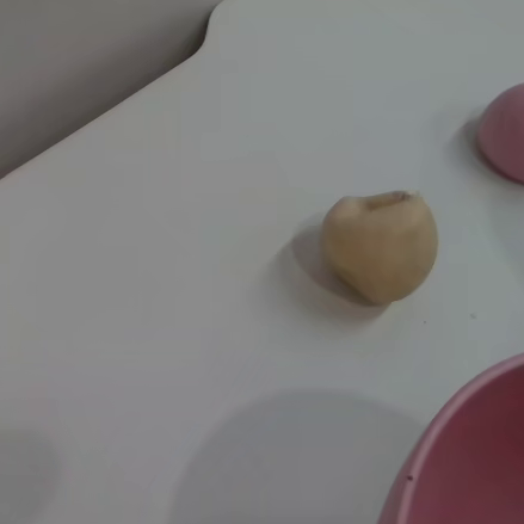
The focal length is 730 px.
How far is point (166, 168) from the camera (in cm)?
41.0
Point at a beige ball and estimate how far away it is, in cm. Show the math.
Position in the image: (380, 246)
Edges: (321, 257), (439, 242)
Size in the image = √((439 - 321)² + (257 - 242)²) = 119 px
Actual size ≈ 5.6 cm
Distance from the camera = focal length · actual size / size in the image = 730 · 5.6 / 119 = 34.4 cm
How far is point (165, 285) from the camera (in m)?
0.365
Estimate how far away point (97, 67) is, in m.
0.436
